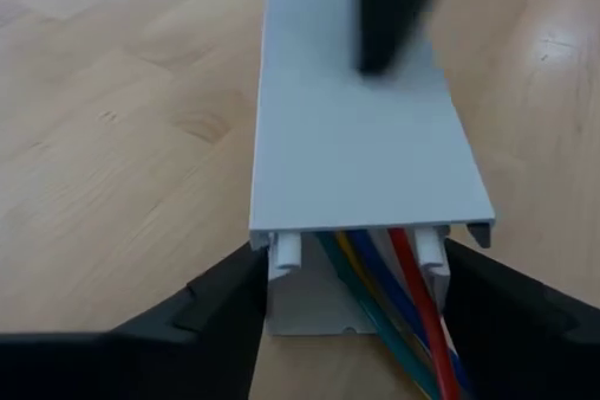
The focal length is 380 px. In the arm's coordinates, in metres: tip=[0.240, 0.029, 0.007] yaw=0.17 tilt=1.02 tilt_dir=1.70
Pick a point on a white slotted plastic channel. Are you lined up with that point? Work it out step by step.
White slotted plastic channel: at (305, 305)
Where the gripper would land if lowered straight down: (357, 257)
Gap right in the picture ≈ -0.015 m
Gap up in the picture ≈ -0.010 m
Picture right, in the arm's axes = (cos(yaw), sin(yaw)) = (cos(0.17), sin(0.17)) = (0.986, 0.169)
Picture up, in the arm's axes = (-sin(yaw), cos(yaw)) = (-0.169, 0.986)
Move = gap right · picture right + gap up · picture up = -0.015 · (0.986, 0.169) + (-0.010) · (-0.169, 0.986) = (-0.013, -0.012) m
New position = tip + move = (0.240, 0.029) + (-0.013, -0.012) = (0.227, 0.017) m
Distance to move = √((-0.013)² + (-0.012)²) = 0.018 m
Lined up (within 0.02 m)? 0.018 < 0.02, so yes
